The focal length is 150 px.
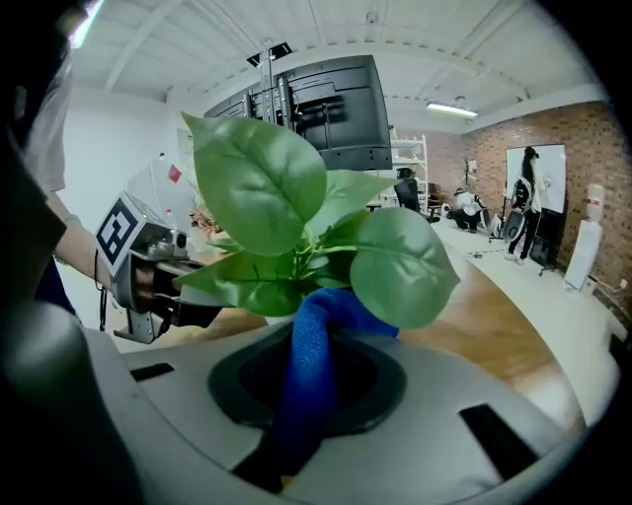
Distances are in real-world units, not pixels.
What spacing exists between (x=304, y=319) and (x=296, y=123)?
2.746 feet

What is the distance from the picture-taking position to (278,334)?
0.275 ft

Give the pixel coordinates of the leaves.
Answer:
(266, 187)

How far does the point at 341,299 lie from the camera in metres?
0.101

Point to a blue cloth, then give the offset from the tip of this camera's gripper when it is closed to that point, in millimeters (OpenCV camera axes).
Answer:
(314, 335), offset (7, 0, -20)

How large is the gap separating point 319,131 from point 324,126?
3.5 centimetres

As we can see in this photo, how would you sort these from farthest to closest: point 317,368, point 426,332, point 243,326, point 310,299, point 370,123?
point 370,123, point 243,326, point 426,332, point 310,299, point 317,368

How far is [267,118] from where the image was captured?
1.873ft

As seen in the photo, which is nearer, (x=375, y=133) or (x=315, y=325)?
(x=315, y=325)

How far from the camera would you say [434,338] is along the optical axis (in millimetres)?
134

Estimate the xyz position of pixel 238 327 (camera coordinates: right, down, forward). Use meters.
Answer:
(-0.114, 0.116, 0.197)

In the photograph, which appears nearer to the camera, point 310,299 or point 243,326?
point 310,299

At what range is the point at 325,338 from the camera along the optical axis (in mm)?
87

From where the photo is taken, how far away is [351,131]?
0.582 m

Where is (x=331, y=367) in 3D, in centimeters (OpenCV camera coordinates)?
(1.1, 7.2, 7.8)

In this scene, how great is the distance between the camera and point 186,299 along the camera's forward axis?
0.109 metres

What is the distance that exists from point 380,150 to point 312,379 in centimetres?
80.6

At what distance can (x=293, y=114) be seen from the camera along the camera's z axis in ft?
1.750

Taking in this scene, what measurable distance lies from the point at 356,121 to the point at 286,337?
33.57 inches
